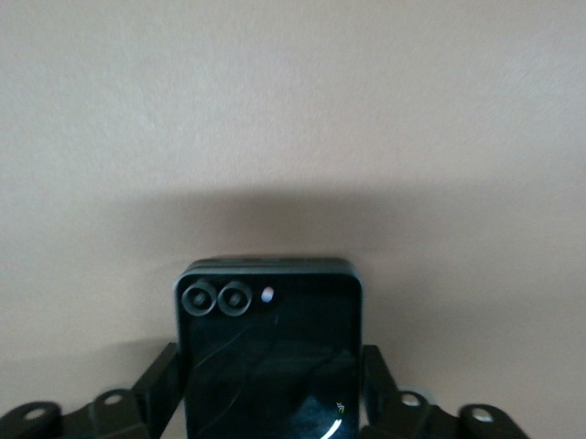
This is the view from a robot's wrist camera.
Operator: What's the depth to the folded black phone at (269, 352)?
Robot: around 13.0 centimeters
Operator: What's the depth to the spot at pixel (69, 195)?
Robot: around 14.8 centimeters
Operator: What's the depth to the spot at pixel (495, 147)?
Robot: around 16.3 centimeters
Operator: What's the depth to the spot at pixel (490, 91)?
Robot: around 15.5 centimeters
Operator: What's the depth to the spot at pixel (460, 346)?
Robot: around 17.8 centimeters
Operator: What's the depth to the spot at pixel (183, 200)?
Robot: around 15.3 centimeters
